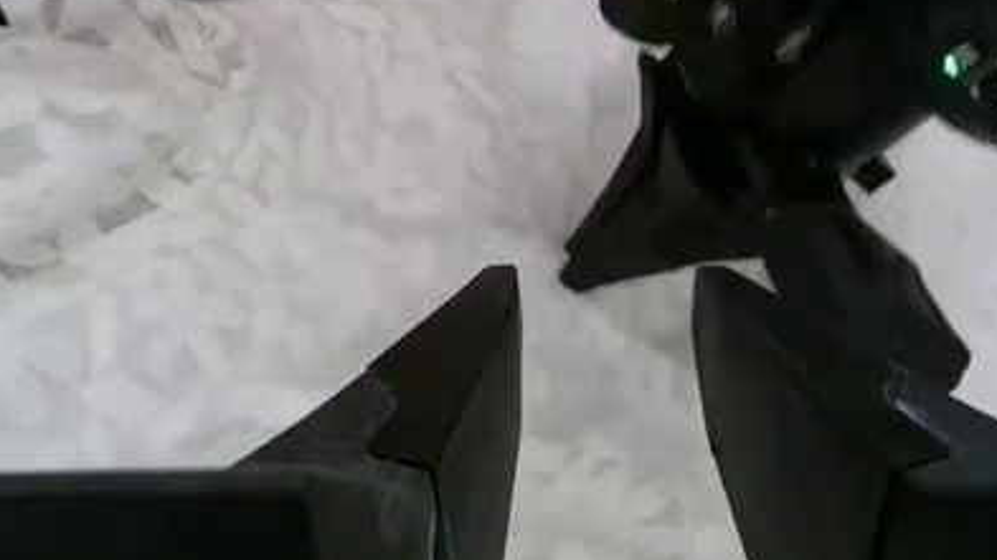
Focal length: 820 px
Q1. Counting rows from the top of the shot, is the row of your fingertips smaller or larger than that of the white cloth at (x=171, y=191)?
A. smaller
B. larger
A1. B

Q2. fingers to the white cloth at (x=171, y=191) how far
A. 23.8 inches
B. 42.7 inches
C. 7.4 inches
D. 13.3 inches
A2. C

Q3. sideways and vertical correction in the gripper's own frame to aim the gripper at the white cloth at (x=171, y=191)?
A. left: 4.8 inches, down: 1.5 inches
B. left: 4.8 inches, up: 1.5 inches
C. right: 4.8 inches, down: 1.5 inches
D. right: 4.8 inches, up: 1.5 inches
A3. A

